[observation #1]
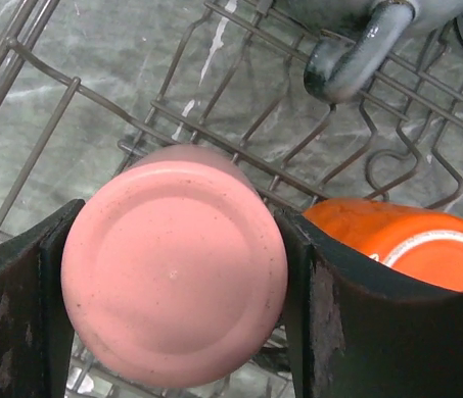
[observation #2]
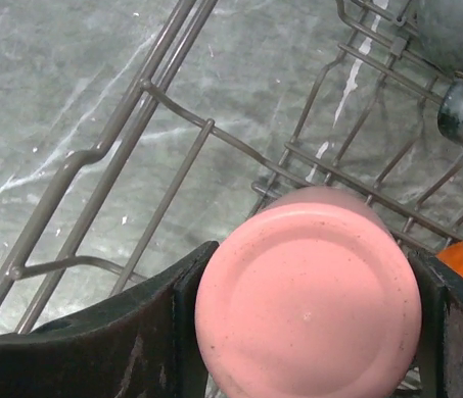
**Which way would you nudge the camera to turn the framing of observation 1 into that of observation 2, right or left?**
left

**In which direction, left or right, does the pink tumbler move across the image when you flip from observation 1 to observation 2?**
right

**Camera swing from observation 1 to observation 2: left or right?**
left

